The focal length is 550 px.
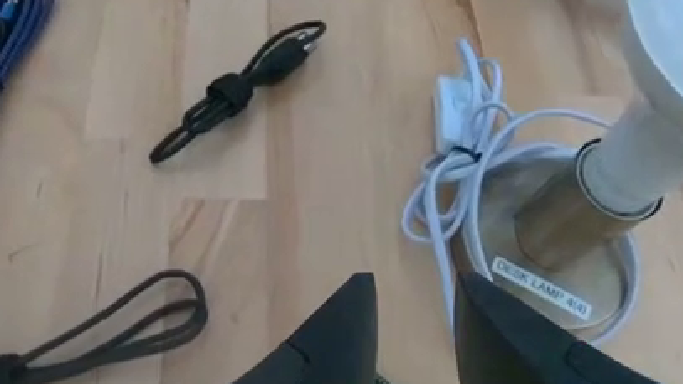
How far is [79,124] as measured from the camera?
285mm

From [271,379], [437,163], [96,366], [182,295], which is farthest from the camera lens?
[437,163]

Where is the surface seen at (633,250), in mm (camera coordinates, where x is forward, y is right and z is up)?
(272, 151, -30)

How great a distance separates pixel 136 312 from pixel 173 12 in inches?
7.11

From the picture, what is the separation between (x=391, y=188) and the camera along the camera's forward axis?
11.64 inches

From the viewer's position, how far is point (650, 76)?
0.470ft

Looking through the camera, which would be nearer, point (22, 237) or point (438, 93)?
point (22, 237)

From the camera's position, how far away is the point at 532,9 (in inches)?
14.97

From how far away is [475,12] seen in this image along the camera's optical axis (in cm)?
36.9

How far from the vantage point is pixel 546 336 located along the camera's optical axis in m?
0.075

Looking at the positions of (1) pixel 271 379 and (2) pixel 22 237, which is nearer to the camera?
(1) pixel 271 379

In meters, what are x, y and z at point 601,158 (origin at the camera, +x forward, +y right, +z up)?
(0.212, 0.104, 0.013)

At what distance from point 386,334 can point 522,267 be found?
0.076 meters

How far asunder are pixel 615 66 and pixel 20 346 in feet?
1.254

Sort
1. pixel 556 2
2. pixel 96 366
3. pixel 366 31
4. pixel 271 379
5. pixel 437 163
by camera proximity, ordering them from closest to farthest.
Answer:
pixel 271 379 < pixel 96 366 < pixel 437 163 < pixel 366 31 < pixel 556 2

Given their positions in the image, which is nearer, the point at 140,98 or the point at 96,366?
the point at 96,366

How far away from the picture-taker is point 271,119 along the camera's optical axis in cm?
30.4

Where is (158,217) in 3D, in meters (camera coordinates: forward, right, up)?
(0.269, -0.088, -0.012)

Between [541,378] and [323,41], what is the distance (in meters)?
0.296

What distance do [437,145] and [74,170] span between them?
0.184 m

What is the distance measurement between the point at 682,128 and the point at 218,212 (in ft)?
0.670

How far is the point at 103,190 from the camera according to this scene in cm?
27.1

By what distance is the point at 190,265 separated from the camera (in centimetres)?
26.0
